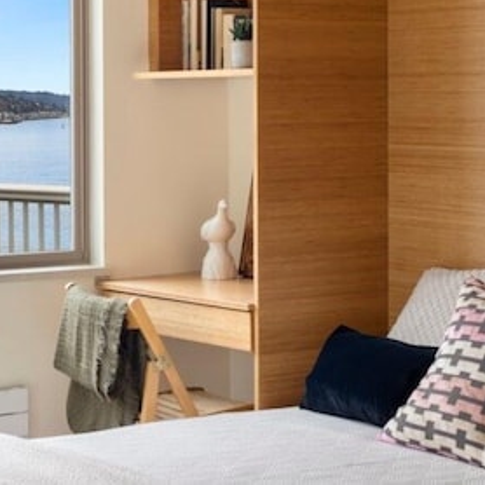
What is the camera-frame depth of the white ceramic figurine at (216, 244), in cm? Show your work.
Edges: (219, 200), (221, 280)
Actual span across the line of sight ≈ 27.2 cm
Span in pixels = √((221 - 219)² + (280 - 200)²) = 80 px
Focal length ≈ 1450 px
Depth = focal length · actual span / span in pixels = 1450 · 27.2 / 80 = 493.0 cm
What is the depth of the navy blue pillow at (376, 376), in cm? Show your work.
Edges: (314, 363), (415, 387)
Actual span across the line of sight ≈ 28.5 cm
Span in pixels = √((415 - 314)² + (387 - 363)²) = 104 px
Depth = focal length · actual span / span in pixels = 1450 · 28.5 / 104 = 397.4 cm
